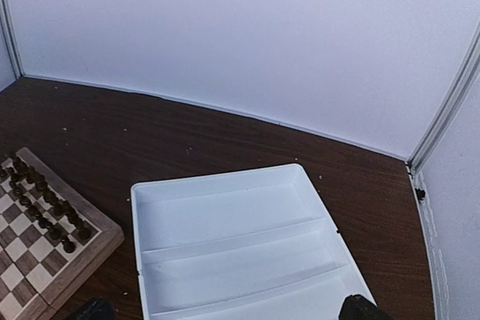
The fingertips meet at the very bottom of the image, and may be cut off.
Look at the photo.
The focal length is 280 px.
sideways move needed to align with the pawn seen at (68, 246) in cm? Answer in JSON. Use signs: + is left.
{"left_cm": 19.8}
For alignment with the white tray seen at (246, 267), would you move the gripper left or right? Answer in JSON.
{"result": "right"}
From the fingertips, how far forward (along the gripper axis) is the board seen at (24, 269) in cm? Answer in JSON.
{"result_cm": 14.0}
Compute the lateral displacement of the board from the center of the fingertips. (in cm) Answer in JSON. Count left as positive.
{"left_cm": 25.9}
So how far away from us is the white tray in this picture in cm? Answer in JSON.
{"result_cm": 34.9}
